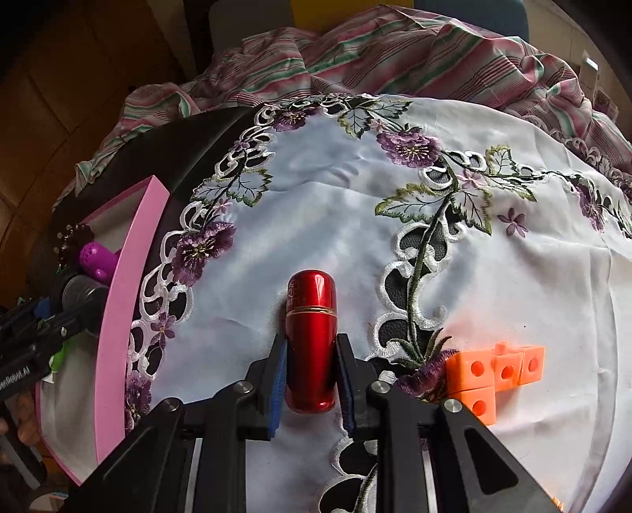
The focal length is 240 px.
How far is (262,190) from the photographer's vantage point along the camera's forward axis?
0.624 ft

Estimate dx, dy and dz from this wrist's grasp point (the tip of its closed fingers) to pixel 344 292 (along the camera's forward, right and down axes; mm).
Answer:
(11, 18, -27)

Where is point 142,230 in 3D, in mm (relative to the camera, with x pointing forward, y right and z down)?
(174, -149, -40)

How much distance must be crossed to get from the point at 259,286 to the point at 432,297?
10.5 centimetres

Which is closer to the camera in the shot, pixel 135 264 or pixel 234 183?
pixel 135 264

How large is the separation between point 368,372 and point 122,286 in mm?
180

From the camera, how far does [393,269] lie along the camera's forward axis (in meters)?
0.141

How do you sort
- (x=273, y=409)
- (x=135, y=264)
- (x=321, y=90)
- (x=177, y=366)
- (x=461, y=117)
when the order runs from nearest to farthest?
(x=273, y=409) < (x=177, y=366) < (x=135, y=264) < (x=461, y=117) < (x=321, y=90)

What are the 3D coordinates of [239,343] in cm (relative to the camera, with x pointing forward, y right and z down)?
(13.5, -4.2, 4.0)

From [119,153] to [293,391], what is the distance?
2.203ft

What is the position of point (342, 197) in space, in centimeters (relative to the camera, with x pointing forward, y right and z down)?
(17.0, 2.3, -5.7)

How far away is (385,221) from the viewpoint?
15.7 cm

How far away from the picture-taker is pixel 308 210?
0.559ft

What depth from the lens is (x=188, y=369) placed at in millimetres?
132

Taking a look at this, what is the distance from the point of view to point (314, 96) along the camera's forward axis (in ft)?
0.874

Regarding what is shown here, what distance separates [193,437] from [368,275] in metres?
0.123

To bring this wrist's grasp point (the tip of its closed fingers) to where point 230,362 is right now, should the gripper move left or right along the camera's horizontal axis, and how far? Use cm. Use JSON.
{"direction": "left", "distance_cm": 4.8}

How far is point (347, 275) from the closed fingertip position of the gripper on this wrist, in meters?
0.045

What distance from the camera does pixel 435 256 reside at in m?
0.140

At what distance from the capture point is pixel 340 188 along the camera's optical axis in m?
0.175

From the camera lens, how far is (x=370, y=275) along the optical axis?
0.467ft

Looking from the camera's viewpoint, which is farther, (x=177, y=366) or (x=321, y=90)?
(x=321, y=90)

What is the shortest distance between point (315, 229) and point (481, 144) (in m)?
0.201

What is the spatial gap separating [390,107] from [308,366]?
0.885ft

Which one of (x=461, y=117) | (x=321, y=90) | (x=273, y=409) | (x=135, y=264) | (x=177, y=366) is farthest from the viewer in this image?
(x=321, y=90)

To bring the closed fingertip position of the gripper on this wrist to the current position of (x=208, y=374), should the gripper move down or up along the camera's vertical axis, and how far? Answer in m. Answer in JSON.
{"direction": "down", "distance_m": 0.023}

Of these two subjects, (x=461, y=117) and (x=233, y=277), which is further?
(x=461, y=117)
